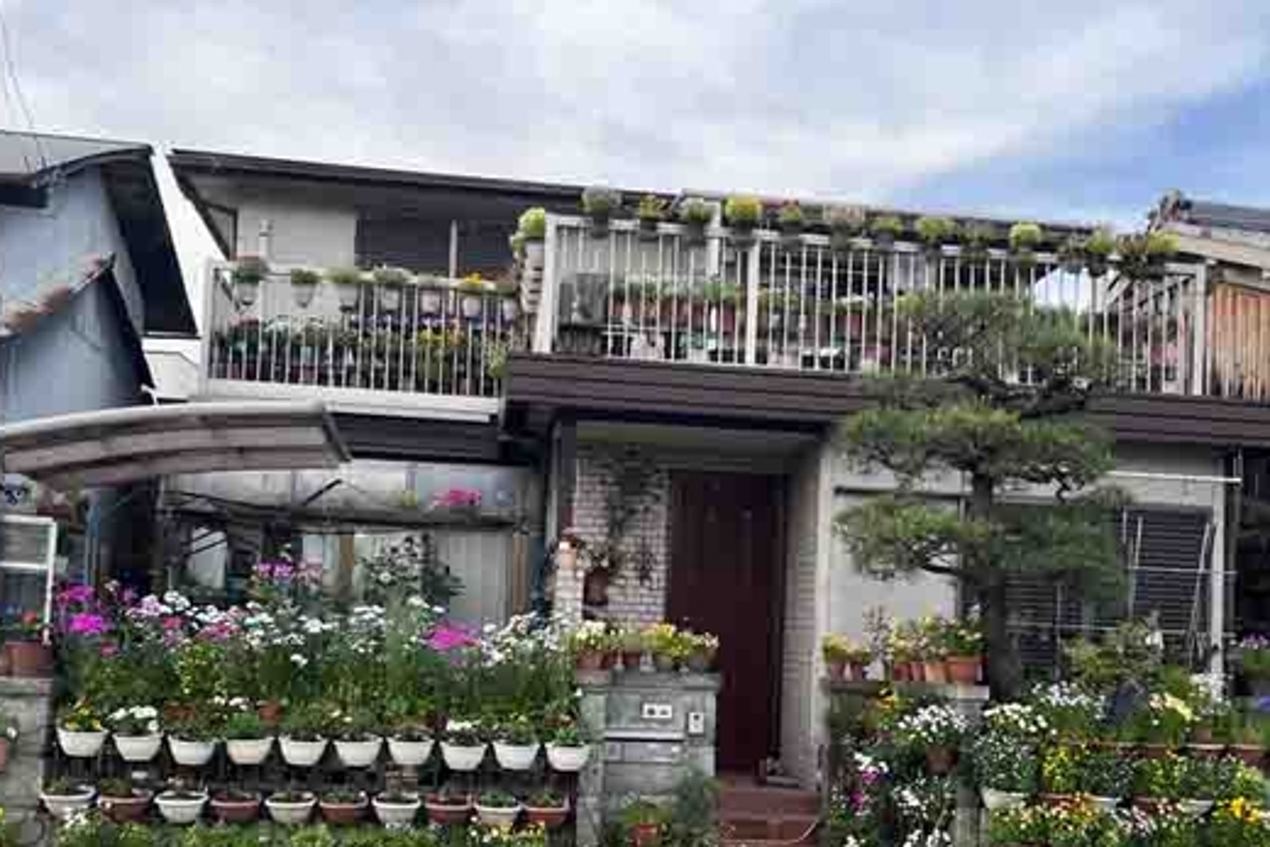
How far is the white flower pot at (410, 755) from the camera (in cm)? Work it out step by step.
Edges: (387, 750), (433, 750)
Physical span ≈ 29.1 cm
Apparent span = 433 − 387 = 46 px
Focal length ≈ 1240 px
Depth = focal length × physical span / apparent span = 1240 × 29.1 / 46 = 784.4 cm
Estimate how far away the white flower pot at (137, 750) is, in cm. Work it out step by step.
Edges: (114, 746), (161, 744)
Physical span ≈ 29.9 cm
Apparent span = √((161 − 114)² + (746 − 744)²) = 47 px
Depth = focal length × physical span / apparent span = 1240 × 29.9 / 47 = 788.9 cm
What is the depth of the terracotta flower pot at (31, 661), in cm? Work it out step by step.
Edges: (3, 657), (52, 657)
Physical span ≈ 30.6 cm
Apparent span = 52 − 3 = 49 px
Depth = focal length × physical span / apparent span = 1240 × 30.6 / 49 = 774.4 cm
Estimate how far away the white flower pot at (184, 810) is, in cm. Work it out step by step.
Edges: (153, 799), (208, 801)
Physical span ≈ 34.5 cm
Apparent span = √((208 − 153)² + (801 − 799)²) = 55 px
Depth = focal length × physical span / apparent span = 1240 × 34.5 / 55 = 777.8 cm
